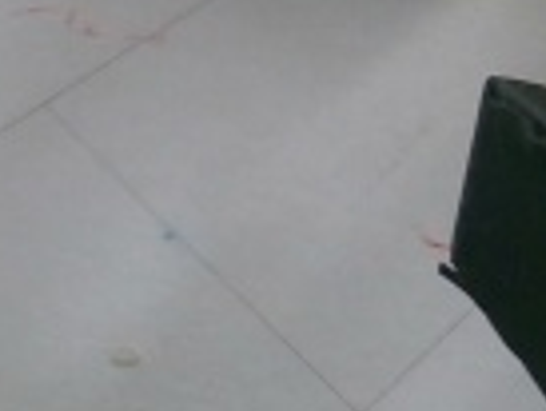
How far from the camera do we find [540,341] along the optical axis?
10.0 cm

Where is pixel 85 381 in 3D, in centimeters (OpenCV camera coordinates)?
(-3.4, 3.2, 15.3)

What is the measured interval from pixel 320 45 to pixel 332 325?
0.071 meters

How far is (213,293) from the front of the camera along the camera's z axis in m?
0.167

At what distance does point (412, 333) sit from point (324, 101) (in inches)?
2.23

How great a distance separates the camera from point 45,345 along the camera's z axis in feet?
0.508

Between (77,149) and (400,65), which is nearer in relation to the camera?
(77,149)

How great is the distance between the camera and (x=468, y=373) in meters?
0.168

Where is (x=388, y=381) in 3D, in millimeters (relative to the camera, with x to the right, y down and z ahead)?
(20, 32, 164)

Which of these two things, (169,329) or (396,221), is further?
(396,221)

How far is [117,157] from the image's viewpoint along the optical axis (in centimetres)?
18.1

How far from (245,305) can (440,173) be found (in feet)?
0.177

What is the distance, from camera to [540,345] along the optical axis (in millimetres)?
100

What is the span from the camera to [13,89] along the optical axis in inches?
7.30

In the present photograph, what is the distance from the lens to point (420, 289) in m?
0.176

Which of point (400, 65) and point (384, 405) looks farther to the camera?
point (400, 65)

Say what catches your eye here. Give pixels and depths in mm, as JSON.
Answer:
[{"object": "tabletop", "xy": [101, 333], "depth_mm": 158}]
